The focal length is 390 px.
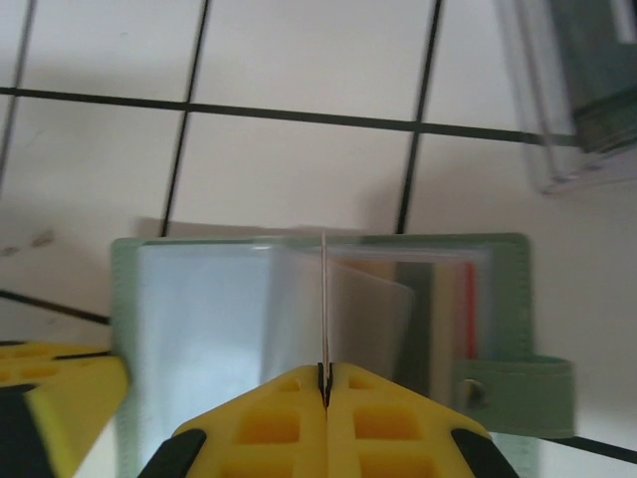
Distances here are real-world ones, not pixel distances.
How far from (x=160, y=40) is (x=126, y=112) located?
3.6 cm

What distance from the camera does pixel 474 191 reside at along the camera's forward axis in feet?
0.464

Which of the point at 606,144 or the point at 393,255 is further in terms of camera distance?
the point at 393,255

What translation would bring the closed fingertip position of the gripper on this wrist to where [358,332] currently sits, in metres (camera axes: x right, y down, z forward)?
(0.013, -0.002, 0.050)

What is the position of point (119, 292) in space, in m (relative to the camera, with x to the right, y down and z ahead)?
(-0.085, 0.021, 0.168)

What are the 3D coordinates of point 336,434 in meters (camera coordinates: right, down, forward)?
(0.003, 0.030, 0.062)

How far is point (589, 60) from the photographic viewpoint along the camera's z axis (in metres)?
0.118

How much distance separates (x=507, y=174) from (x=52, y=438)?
0.174 metres

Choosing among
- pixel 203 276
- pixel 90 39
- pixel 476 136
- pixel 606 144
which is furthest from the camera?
pixel 90 39

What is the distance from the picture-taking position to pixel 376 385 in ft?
0.257

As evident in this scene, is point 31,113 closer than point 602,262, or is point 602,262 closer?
point 602,262

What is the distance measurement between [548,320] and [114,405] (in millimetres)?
162

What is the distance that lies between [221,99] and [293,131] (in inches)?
1.44

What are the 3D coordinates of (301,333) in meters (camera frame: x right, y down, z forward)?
(-0.007, 0.035, 0.153)

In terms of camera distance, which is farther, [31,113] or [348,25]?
[31,113]

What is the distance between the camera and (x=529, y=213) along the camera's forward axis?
137 mm

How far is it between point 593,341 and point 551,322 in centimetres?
1.4

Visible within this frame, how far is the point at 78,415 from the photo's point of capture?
0.427 ft

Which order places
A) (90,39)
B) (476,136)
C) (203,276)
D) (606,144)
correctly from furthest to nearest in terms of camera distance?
1. (90,39)
2. (203,276)
3. (476,136)
4. (606,144)

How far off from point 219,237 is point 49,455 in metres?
0.091

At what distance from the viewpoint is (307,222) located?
156 mm

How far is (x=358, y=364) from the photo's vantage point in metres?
0.142

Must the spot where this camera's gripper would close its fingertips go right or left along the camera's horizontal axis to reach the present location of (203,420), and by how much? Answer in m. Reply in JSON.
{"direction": "left", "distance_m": 0.022}

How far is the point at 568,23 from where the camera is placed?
4.96 inches

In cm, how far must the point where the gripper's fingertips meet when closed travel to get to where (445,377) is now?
6.1

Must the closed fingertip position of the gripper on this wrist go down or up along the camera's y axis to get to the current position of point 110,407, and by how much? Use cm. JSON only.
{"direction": "down", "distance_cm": 2.8}

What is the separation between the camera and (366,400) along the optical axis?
0.238 ft
